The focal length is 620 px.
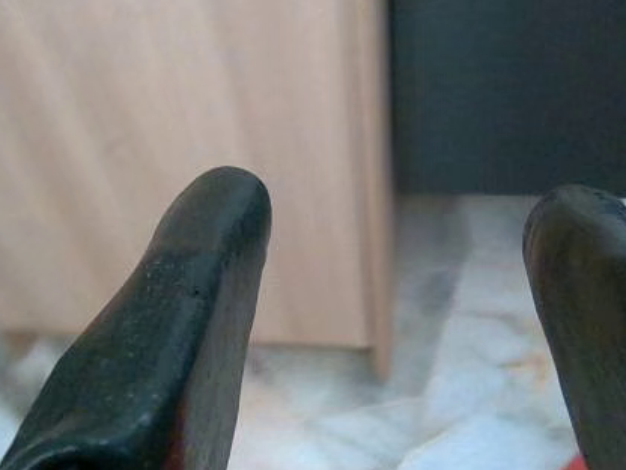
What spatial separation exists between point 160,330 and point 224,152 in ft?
1.853

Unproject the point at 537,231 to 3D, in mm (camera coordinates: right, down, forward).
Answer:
(37, -1, 99)

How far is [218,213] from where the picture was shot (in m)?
0.087

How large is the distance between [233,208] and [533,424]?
2.818 feet

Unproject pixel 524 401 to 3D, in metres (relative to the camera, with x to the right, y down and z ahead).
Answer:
(0.300, 0.235, 0.867)

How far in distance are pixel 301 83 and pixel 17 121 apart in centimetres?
29.7

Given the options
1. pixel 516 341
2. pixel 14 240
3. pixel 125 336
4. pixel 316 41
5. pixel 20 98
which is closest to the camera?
pixel 125 336

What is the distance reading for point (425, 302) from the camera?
39.36 inches

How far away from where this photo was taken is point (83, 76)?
56.7 cm

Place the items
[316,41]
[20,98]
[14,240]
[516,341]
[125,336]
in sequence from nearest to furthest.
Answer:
[125,336]
[316,41]
[20,98]
[14,240]
[516,341]

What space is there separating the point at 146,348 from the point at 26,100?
0.613 meters

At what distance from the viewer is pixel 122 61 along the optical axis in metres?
0.547

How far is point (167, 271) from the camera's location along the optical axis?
71 millimetres

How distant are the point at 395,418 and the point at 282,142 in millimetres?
467

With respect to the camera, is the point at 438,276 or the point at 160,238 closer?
the point at 160,238

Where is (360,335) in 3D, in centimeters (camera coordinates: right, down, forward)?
(6.5, 13.4, 84.1)

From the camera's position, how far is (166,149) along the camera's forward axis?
24.55 inches

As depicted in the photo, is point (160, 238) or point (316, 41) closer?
point (160, 238)

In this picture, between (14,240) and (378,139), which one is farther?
(14,240)

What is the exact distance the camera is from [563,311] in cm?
9.1

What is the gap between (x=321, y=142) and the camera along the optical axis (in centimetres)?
58.9

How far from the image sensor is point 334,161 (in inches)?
23.85

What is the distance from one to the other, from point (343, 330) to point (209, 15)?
0.474 m
